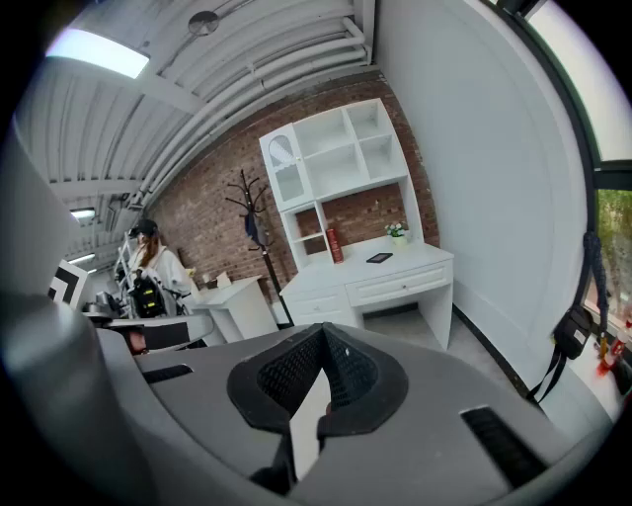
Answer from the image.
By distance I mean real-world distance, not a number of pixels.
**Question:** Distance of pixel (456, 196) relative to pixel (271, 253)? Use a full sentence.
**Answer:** The segment joining pixel (271, 253) and pixel (456, 196) has a length of 5.7 feet.

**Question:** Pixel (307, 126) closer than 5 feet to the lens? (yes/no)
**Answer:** yes

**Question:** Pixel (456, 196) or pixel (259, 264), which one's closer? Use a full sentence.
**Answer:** Comparing how far pixel (259, 264) and pixel (456, 196) are from the camera, the nearer is pixel (456, 196).

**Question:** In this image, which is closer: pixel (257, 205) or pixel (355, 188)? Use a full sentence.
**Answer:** Between pixel (257, 205) and pixel (355, 188), the one that comes first in depth is pixel (355, 188).

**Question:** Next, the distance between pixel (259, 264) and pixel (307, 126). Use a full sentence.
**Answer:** A straight line from pixel (259, 264) to pixel (307, 126) would be 4.7 feet long.

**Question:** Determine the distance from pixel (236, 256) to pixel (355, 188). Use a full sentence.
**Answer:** The direct distance between pixel (236, 256) and pixel (355, 188) works out to 5.0 feet.

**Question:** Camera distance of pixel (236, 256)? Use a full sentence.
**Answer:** Pixel (236, 256) appears at a camera distance of 5.4 feet.

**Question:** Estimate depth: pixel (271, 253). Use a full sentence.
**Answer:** From the look of it, pixel (271, 253) is 5.1 feet from the camera.

